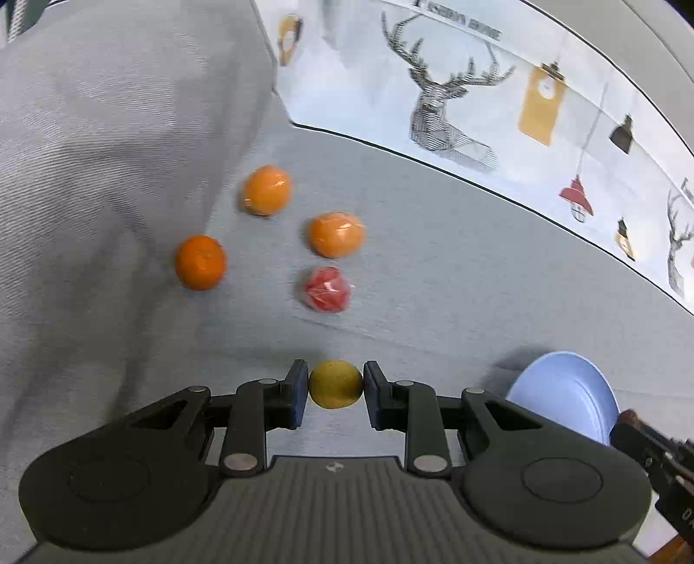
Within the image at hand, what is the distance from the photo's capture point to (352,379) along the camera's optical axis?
142mm

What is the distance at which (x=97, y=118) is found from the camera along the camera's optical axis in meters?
0.100

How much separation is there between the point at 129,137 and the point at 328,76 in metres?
0.303

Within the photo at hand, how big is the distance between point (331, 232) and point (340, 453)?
0.153 metres

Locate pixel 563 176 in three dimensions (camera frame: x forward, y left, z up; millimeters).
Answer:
(367, -330, 166)

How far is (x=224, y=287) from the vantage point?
0.224m

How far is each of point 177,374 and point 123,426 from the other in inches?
5.38

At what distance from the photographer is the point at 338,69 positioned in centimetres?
34.3

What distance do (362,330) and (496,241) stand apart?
181mm

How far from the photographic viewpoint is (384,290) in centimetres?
25.0

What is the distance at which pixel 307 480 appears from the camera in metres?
0.056

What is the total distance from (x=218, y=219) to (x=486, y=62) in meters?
0.392

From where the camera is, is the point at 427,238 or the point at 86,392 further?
the point at 427,238

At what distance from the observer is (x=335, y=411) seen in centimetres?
20.2

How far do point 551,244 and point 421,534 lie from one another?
388 millimetres

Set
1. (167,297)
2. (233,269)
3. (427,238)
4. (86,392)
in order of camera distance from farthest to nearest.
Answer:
1. (427,238)
2. (233,269)
3. (167,297)
4. (86,392)

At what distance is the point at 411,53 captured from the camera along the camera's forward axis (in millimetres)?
328

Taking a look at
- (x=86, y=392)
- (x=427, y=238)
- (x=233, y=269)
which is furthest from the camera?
(x=427, y=238)

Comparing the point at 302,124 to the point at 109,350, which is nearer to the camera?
the point at 109,350

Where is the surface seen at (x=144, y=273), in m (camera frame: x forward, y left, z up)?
(0.174, 0.120, 0.010)

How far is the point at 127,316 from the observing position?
0.158 m

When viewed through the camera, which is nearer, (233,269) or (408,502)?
(408,502)

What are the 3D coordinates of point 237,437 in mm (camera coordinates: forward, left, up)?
(68, 24, -35)
